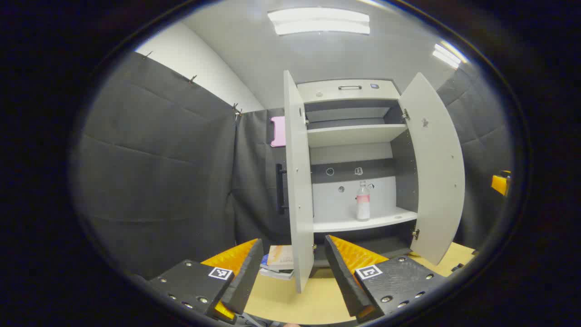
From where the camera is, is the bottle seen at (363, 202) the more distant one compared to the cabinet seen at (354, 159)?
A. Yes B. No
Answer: B.
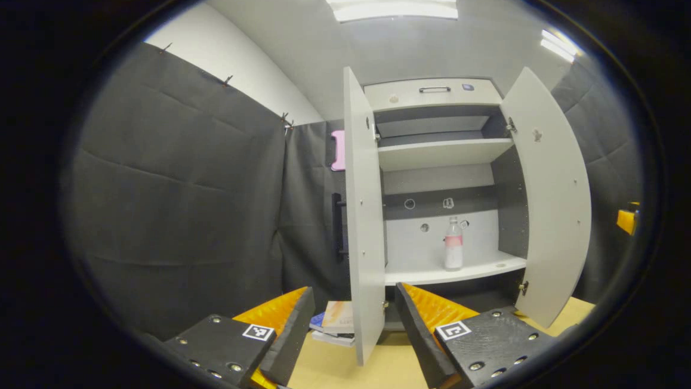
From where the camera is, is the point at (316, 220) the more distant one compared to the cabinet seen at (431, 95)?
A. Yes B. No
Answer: A.
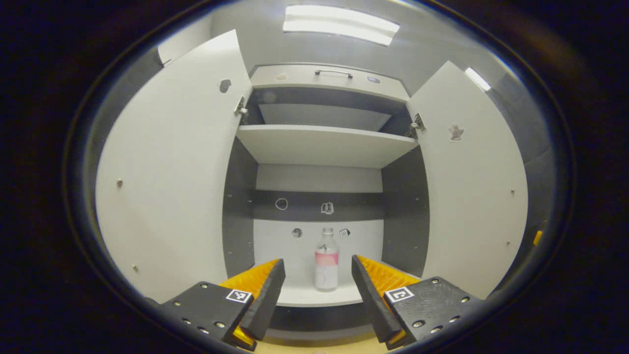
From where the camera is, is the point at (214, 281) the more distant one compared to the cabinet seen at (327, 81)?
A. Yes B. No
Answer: B.
